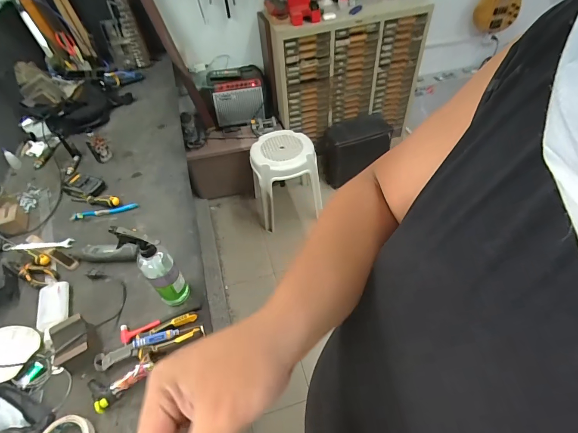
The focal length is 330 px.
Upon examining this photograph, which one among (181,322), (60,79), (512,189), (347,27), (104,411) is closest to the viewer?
(512,189)

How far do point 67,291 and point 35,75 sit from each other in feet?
3.679

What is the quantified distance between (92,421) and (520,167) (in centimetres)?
77.5

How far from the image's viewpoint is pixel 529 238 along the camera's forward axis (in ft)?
0.619

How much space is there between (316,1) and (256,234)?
121.4 cm

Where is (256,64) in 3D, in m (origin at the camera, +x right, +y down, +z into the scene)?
(-0.195, -0.910, 1.984)

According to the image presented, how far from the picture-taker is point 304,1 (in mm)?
1593

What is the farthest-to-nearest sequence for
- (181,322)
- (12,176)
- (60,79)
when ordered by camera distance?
1. (60,79)
2. (12,176)
3. (181,322)

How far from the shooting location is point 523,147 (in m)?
0.203

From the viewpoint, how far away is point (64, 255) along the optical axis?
88.4 cm

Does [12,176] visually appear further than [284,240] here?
No

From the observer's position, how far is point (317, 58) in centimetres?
167.7

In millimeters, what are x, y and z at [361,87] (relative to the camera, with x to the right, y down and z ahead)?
(403, -720, 1840)

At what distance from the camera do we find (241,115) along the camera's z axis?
1940 millimetres

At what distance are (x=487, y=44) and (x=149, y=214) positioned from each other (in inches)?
98.17

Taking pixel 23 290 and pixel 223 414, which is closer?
pixel 223 414

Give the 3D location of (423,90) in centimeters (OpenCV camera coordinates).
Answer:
(90.7, -85.4, 223.7)

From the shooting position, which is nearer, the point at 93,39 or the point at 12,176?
the point at 12,176

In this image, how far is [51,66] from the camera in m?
1.542

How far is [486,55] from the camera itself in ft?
7.791

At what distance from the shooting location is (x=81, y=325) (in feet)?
2.331

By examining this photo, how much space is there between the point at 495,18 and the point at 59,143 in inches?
98.97

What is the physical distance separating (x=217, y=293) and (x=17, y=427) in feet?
3.304
